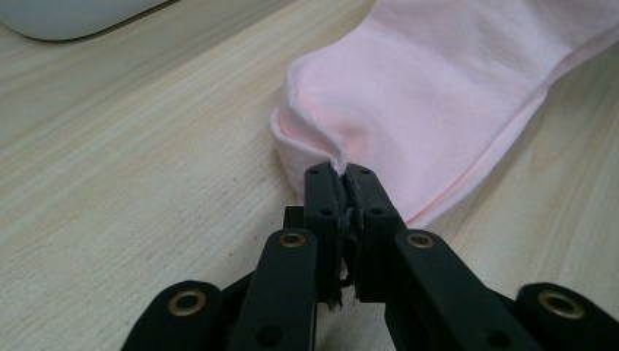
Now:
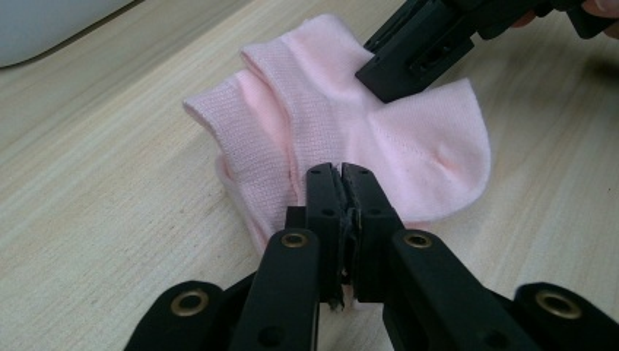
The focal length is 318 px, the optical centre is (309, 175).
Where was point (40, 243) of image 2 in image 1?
[96, 199]
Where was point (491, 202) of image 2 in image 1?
[532, 190]
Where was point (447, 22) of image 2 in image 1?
moved
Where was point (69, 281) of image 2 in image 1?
[124, 236]
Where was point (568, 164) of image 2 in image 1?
[603, 161]
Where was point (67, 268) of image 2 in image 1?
[122, 224]
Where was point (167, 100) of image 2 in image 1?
[218, 79]
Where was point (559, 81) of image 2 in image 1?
[588, 88]
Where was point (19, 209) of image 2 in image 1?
[77, 167]
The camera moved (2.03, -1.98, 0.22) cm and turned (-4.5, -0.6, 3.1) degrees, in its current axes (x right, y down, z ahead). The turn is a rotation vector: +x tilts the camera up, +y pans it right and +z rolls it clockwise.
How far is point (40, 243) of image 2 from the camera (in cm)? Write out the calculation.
Same point in image 1: (96, 199)
Lens distortion: small
Without the rotation = (96, 199) rotated by (4.5, 0.6, -3.1) degrees = (103, 185)
Disparity in x = 103 - 40 = 63 px
Pixels from centre = 103 - 309 = -206 px
Depth = (focal length * move right - pixels from centre * move ahead) / disparity = (318 * 2.03 - (-206) * 0.22) / 63 = (645.54 - (-45.32)) / 63 = 690.86 / 63 = 11.0 cm
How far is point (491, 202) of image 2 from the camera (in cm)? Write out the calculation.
Same point in image 1: (532, 190)
Lens distortion: small
Without the rotation = (532, 190) rotated by (4.5, 0.6, -3.1) degrees = (537, 153)
Disparity in y = 153 - 202 = -49 px
Pixels from centre = 153 - 175 = -22 px
Depth = (focal length * move down - pixels from centre * move ahead) / disparity = (318 * (-1.98) - (-22) * 0.22) / (-49) = (-629.64 - (-4.84)) / (-49) = -624.8 / (-49) = 12.8 cm
